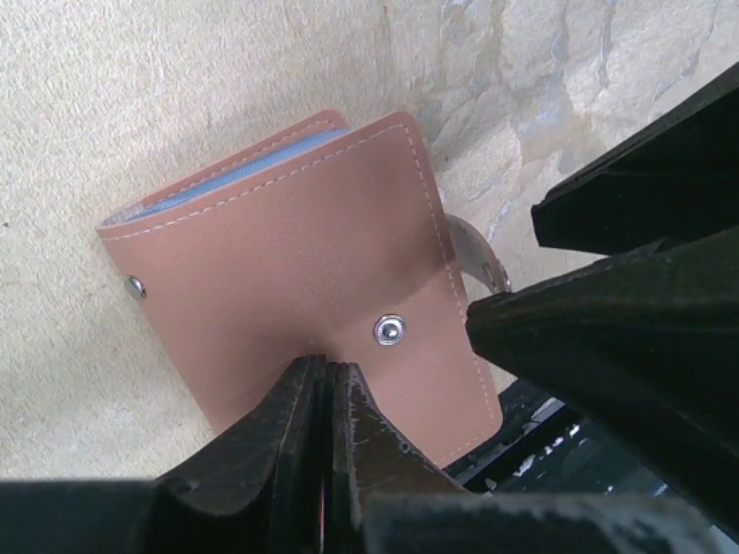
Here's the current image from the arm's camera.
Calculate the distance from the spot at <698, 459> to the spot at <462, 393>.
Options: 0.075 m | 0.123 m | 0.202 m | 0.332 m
0.075 m
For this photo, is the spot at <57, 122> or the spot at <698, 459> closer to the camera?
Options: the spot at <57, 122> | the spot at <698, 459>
the spot at <698, 459>
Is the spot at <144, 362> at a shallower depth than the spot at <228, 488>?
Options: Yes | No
No
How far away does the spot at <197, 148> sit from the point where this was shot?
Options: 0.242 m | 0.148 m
0.148 m
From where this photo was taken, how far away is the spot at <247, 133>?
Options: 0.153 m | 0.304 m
0.153 m
